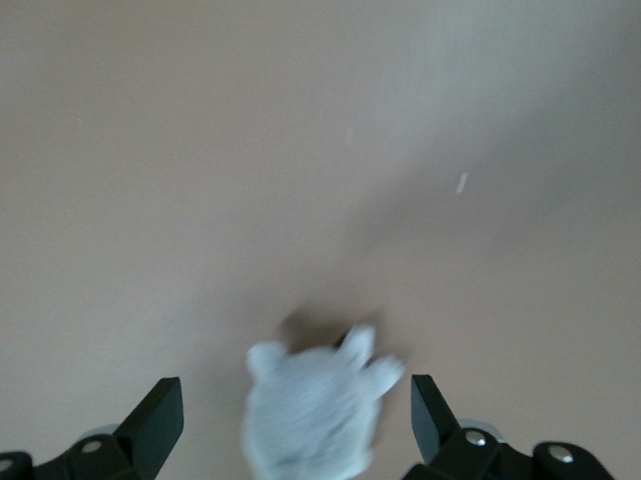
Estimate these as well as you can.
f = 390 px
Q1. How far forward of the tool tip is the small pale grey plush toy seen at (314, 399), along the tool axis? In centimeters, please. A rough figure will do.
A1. 7 cm more.

